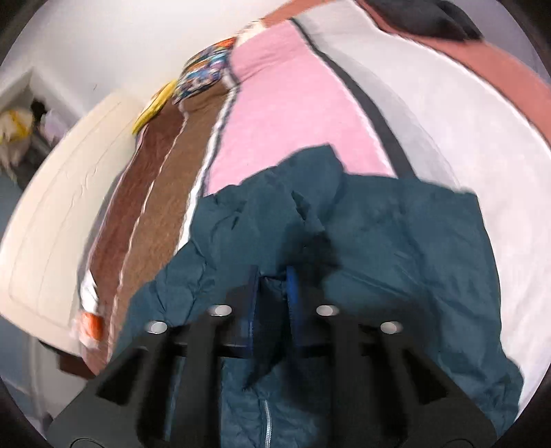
Give an estimate of the distance between the surface at (106, 277) and the surface at (432, 278). Roughly is fine.
0.89 m

How far back from the lens is the surface at (437, 285)? Roughly is fine.
0.13 m

So how far away from us is the surface at (355, 85) in this picture? Roughly is fine.
0.38 m

quick check: the surface at (371, 249) or the surface at (136, 85) closer to cam?
the surface at (371, 249)

Of the surface at (432, 278) and the surface at (347, 255), which sits deeper in the scene?
the surface at (347, 255)

